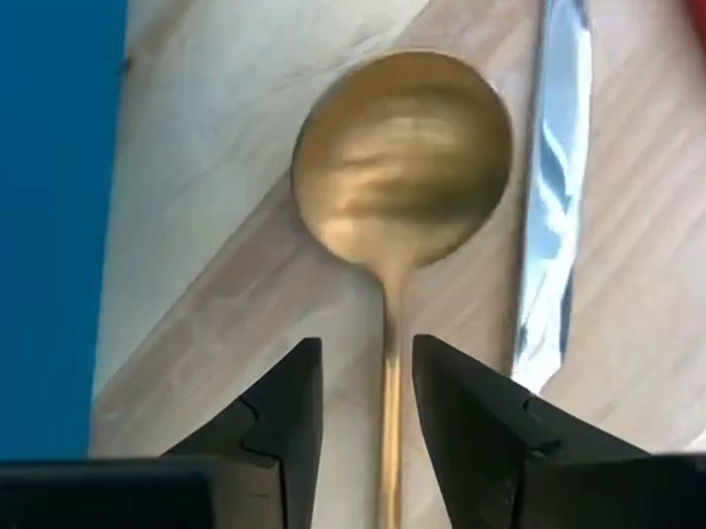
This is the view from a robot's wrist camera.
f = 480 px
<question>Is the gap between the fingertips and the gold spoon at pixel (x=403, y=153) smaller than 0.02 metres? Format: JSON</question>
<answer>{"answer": false}</answer>
